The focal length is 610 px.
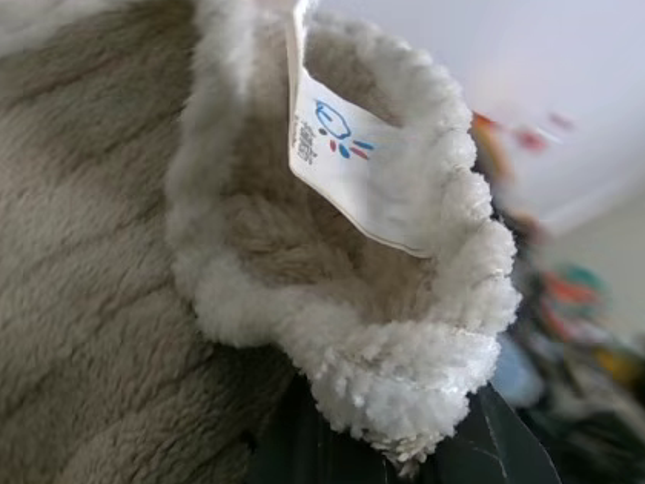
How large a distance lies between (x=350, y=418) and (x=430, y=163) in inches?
1.69

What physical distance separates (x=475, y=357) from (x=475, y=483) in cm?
1.3

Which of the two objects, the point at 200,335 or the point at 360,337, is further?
the point at 200,335

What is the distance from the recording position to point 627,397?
26.0cm

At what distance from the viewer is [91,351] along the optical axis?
91mm

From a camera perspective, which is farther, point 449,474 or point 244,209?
point 244,209

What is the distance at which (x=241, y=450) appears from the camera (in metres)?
0.084

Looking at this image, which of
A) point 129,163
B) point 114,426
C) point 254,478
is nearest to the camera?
point 254,478

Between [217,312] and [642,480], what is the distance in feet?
0.756

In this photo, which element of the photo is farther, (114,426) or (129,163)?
(129,163)

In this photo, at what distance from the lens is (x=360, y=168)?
0.096 meters

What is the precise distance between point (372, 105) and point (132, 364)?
5.9 centimetres

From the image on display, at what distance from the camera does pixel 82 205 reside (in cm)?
10.3

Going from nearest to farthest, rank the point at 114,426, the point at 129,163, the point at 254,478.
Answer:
the point at 254,478
the point at 114,426
the point at 129,163

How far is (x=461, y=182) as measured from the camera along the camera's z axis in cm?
8.6

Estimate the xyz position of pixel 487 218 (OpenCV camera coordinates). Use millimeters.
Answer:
(22, -3, 80)

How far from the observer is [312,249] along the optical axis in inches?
3.78

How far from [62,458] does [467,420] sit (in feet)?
0.191

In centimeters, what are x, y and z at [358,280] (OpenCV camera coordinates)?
(0.5, 0.6, 9.1)

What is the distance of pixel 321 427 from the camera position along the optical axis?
65 mm

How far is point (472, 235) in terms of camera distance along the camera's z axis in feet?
0.252

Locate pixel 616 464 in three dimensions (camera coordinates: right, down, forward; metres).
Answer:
(0.122, 0.093, 0.246)
